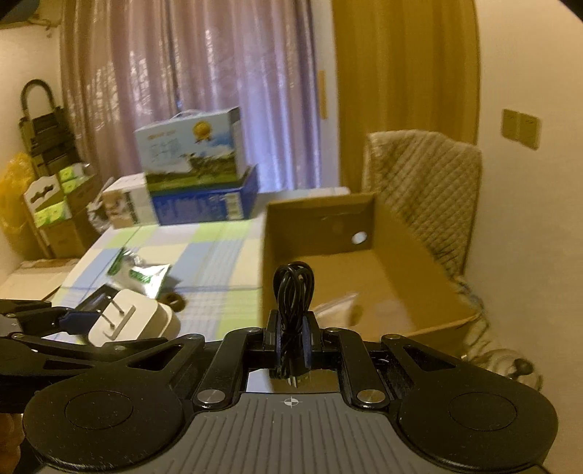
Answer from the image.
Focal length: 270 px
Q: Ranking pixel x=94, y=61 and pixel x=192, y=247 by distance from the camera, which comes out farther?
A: pixel x=94, y=61
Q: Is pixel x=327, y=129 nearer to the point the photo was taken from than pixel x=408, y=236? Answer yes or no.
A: no
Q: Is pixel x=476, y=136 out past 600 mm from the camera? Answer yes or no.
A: yes
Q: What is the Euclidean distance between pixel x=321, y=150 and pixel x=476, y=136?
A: 959 mm
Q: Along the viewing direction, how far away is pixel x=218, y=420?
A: 49 mm
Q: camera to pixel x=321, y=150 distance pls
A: 1534 mm
